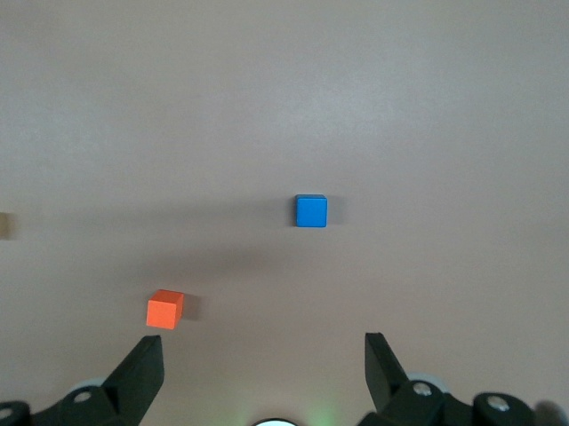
Question: How far the fingers are from the blue block?
Answer: 0.412 metres

